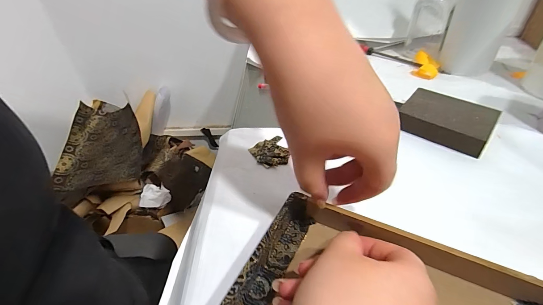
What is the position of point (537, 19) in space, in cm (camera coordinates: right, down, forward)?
(49.0, -24.5, 53.4)

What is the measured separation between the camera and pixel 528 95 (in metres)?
0.41

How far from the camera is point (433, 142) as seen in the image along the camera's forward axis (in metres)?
0.34

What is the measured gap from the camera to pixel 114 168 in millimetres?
773

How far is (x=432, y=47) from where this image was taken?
0.52 m

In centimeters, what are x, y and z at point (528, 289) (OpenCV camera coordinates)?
(17.1, 9.1, 19.3)

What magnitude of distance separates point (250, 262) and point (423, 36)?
0.54 metres

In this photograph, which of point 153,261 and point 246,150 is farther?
point 153,261

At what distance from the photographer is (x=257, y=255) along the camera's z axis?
216mm

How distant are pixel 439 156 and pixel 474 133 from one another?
0.04 metres

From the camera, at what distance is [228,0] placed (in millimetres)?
174

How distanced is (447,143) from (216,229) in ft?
0.91

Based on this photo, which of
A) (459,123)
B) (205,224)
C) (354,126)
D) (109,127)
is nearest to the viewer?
(354,126)

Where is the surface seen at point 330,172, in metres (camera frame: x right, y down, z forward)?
(0.052, 0.018, 0.257)

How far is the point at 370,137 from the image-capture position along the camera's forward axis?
0.17 m

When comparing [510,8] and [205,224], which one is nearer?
[205,224]

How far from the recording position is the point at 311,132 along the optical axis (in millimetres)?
178

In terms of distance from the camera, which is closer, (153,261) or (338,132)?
(338,132)

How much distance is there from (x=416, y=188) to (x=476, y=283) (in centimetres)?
10.2

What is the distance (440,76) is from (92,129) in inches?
34.85

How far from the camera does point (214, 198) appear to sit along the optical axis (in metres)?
0.30

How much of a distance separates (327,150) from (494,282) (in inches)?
6.09

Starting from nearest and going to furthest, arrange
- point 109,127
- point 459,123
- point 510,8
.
point 459,123
point 510,8
point 109,127
